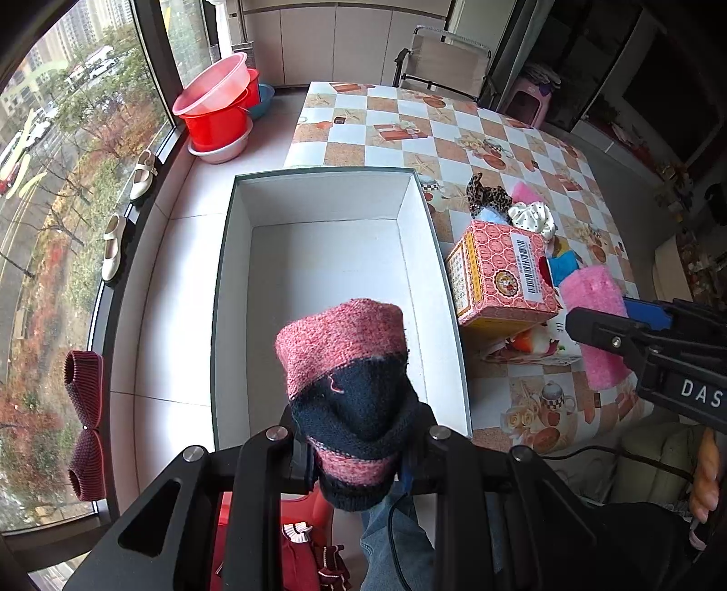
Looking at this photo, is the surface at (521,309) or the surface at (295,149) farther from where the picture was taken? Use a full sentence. Comparing the surface at (521,309) with the surface at (295,149), the object at greater depth is the surface at (295,149).
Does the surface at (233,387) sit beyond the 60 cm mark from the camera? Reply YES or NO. NO.
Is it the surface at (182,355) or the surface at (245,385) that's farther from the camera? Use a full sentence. Between the surface at (182,355) and the surface at (245,385), the more distant from the lens is the surface at (182,355).
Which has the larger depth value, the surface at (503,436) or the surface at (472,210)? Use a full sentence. Measured from the camera, the farther of the surface at (503,436) and the surface at (472,210) is the surface at (472,210).
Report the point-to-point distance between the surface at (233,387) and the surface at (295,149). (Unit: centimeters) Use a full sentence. distance from the surface at (233,387) to the surface at (295,149) is roughly 38.3 cm
